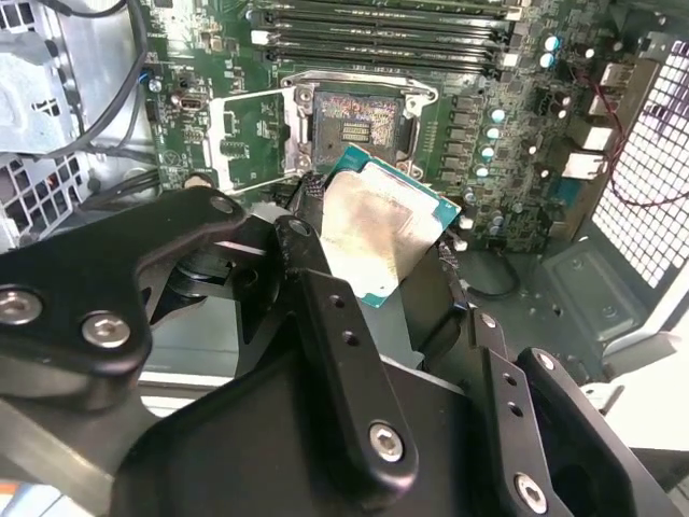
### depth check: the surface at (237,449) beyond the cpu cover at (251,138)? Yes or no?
No.

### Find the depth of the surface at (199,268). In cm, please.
Depth: 10.1 cm.

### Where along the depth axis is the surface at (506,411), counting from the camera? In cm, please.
It's roughly 8.1 cm from the lens.

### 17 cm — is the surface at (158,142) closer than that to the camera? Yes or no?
No.

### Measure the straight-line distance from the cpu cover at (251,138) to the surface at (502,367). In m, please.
Best guess: 0.251 m.

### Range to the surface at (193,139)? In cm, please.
That's 30.1 cm.

